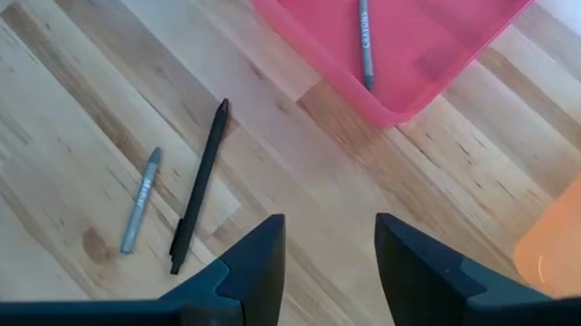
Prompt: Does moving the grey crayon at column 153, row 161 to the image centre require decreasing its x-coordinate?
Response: no

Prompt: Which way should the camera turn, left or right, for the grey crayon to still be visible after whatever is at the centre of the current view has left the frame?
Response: left

